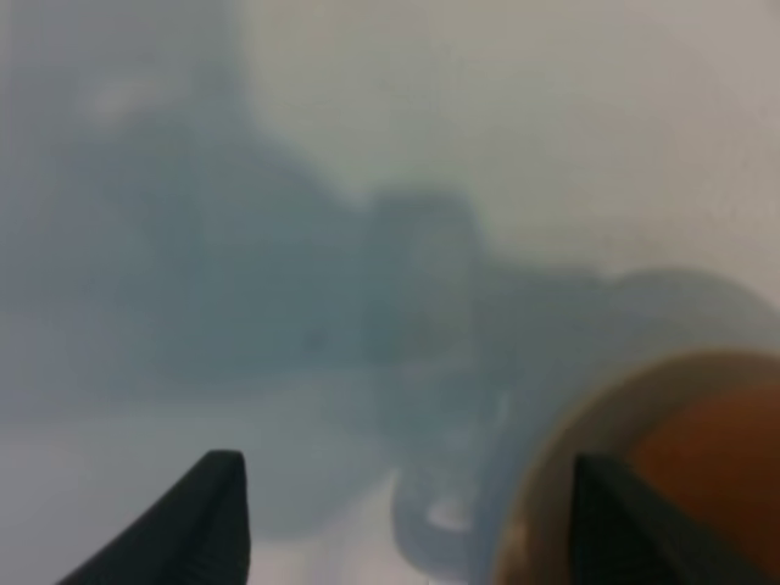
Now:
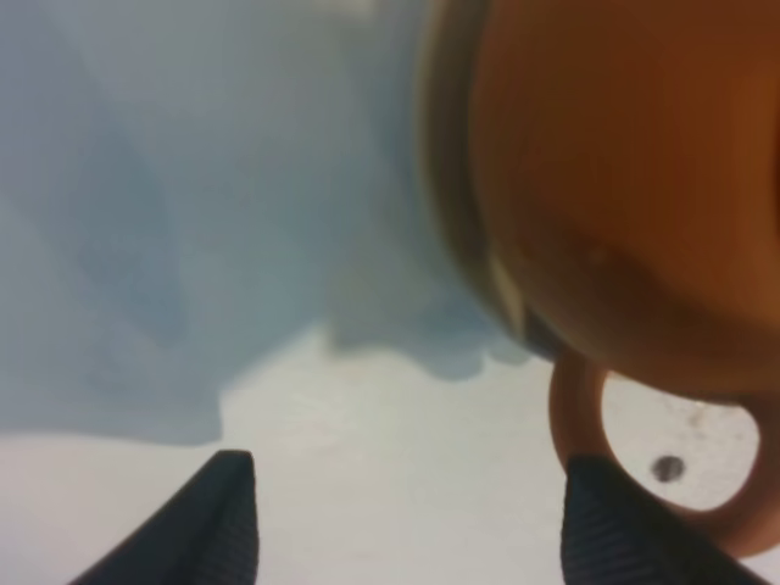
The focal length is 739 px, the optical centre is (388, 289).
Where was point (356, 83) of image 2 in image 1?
[453, 566]
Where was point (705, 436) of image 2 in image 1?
out of view
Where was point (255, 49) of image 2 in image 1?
[378, 538]
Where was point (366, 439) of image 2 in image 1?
out of view
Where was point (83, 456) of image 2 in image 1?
out of view
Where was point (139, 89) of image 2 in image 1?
[289, 565]
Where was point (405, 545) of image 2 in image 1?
out of view
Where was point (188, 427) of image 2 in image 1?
out of view
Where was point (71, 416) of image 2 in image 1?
out of view
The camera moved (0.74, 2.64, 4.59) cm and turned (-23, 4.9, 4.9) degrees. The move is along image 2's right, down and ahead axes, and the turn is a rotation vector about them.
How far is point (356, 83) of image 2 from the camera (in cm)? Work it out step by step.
Same point in image 1: (453, 566)
Lens distortion: small
Without the rotation = (453, 566) rotated by (23, -4.9, -4.9) degrees = (396, 254)
Shift in y = 254 - 83 = 171 px
Pixels from centre = 254 - 289 = -35 px
Depth = (focal length * move down - pixels from centre * move ahead) / shift = (739 * 2.64 - (-35) * 4.59) / 171 = (1950.96 - (-160.65)) / 171 = 2111.61 / 171 = 12.3 cm
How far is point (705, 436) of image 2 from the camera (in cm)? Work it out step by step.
Same point in image 1: out of view, so can't triangulate
Depth ≈ 17.1 cm
